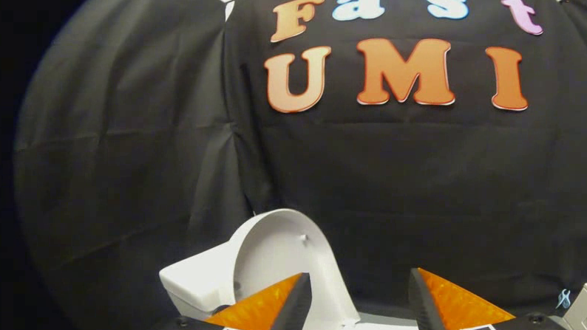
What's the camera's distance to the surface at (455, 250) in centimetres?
About 87.8 cm
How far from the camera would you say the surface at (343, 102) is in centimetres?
About 103.9 cm
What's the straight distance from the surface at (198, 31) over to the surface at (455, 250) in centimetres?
About 192.3 cm
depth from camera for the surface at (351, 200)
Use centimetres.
About 109.9 cm
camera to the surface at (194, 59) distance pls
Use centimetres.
About 107.7 cm
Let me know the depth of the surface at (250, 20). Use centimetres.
About 121.5 cm
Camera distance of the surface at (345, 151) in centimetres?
About 107.2 cm
